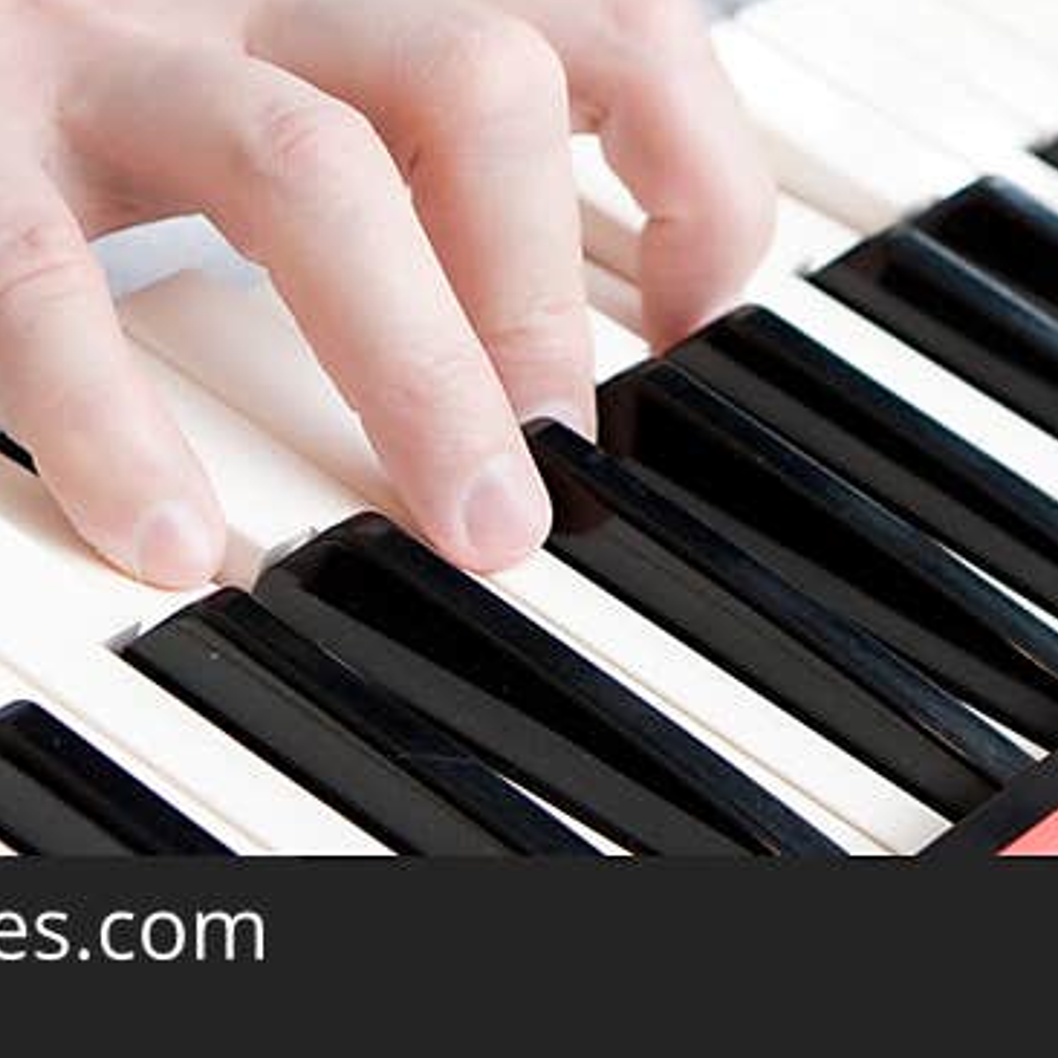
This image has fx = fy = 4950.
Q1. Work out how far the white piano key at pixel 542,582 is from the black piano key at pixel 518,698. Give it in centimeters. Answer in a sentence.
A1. Measured point to point, the white piano key at pixel 542,582 and the black piano key at pixel 518,698 are 2.4 centimeters apart.

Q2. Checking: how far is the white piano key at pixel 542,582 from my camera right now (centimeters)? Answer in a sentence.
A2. Measured from the camera, the white piano key at pixel 542,582 is 66.8 centimeters away.

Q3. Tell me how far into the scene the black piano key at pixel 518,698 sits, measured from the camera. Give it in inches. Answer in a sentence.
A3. From the viewpoint of this photo, the black piano key at pixel 518,698 is 25.5 inches away.

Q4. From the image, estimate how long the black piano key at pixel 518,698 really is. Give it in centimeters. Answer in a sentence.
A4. Measured end to end, the black piano key at pixel 518,698 is approximately 8.1 centimeters.

